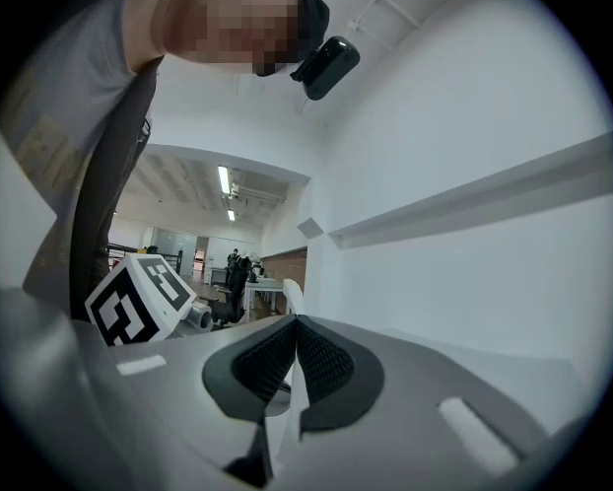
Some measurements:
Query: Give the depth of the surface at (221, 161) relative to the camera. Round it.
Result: 1.4m.
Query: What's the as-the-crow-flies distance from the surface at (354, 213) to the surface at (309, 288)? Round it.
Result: 1.0m.
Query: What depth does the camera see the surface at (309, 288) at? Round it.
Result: 1.7m.
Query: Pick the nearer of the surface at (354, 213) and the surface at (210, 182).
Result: The surface at (354, 213).
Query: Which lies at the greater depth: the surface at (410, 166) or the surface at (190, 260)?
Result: The surface at (190, 260).
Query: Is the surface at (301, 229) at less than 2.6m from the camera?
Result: Yep.
